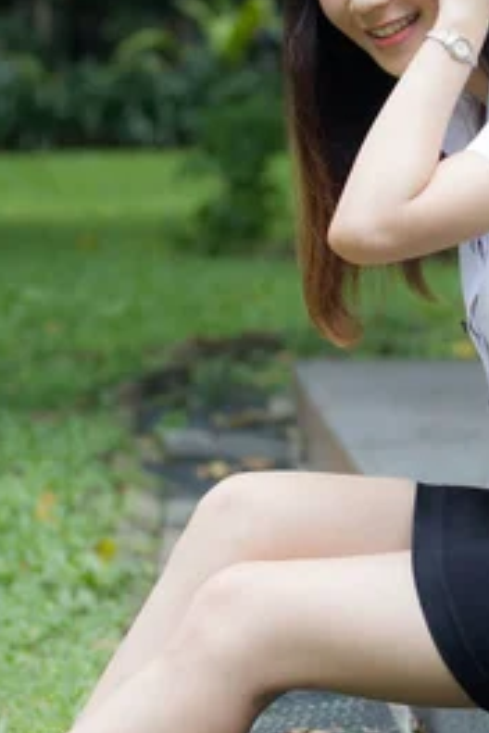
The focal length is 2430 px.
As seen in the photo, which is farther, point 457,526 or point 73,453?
point 73,453

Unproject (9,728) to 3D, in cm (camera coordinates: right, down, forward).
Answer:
(-38, 58, 392)

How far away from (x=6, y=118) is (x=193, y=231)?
31.6 ft

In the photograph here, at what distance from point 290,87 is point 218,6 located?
21.3m

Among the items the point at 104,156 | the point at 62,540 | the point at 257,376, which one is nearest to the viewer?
the point at 62,540

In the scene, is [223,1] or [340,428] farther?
[223,1]

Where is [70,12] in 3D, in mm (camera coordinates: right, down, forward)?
(-1838, -3755, 25862)

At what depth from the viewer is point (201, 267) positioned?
39.3ft

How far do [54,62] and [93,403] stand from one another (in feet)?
59.1

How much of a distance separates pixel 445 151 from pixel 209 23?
19662mm

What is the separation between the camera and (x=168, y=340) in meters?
9.02

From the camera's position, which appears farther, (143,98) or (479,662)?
(143,98)

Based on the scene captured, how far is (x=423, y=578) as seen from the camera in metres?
2.84

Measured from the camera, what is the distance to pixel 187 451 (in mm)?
6901

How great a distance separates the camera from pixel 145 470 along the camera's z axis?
6644 mm

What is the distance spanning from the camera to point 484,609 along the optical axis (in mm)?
2814

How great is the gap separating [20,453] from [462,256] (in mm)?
3601

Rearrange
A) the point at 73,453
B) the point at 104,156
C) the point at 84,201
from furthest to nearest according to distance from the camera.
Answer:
the point at 104,156 → the point at 84,201 → the point at 73,453

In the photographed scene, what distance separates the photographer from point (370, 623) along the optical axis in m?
2.82

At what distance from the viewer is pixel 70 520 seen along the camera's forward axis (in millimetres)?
5752

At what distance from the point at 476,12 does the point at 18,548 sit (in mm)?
2772

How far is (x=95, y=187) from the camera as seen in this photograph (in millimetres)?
18522

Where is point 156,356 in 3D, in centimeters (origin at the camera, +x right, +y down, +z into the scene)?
(-31, -3, 869)
